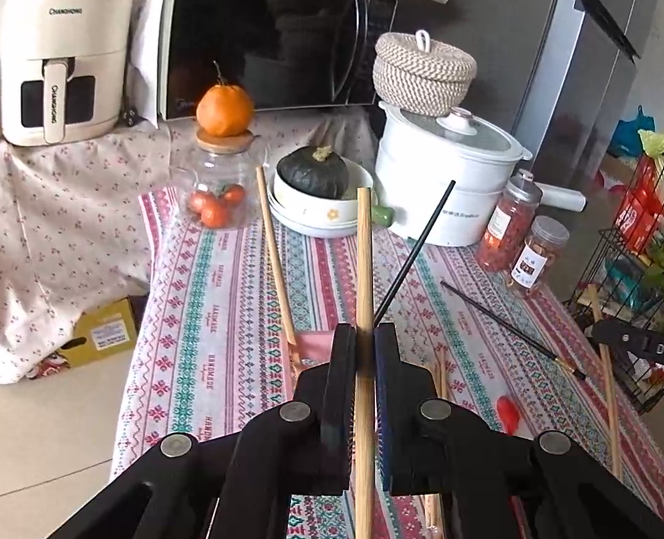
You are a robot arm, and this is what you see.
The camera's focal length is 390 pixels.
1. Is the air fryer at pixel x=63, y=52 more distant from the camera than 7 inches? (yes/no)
yes
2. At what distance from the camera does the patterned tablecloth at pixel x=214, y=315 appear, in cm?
about 42.6 centimetres
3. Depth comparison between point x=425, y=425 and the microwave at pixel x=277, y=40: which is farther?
the microwave at pixel x=277, y=40
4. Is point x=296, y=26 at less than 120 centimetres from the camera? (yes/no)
yes
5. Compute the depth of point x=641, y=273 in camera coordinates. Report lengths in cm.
about 51.3 centimetres
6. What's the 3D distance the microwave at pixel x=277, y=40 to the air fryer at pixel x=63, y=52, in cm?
about 36.2 centimetres
